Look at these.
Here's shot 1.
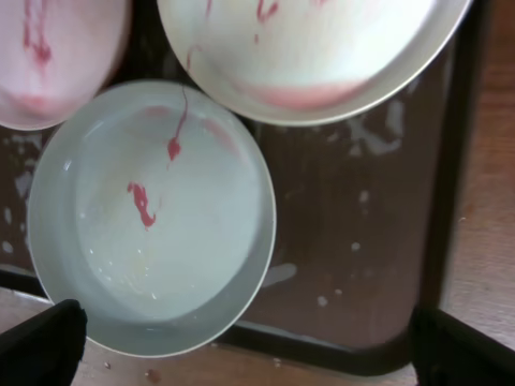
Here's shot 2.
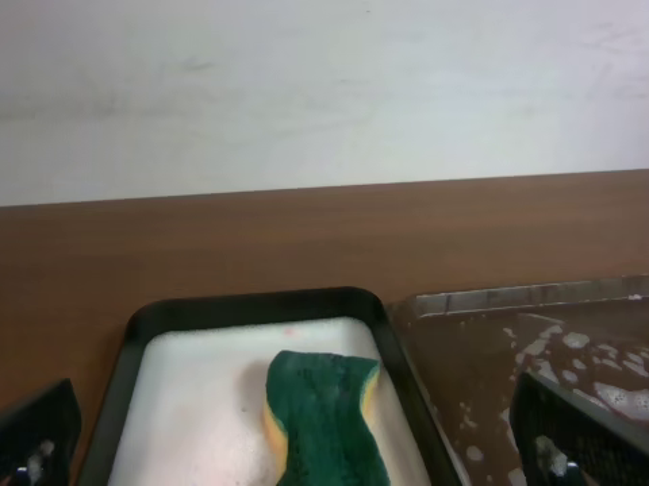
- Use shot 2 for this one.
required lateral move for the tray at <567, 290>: right
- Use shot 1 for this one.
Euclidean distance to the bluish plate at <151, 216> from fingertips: 185 millimeters
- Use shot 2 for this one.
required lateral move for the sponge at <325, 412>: right
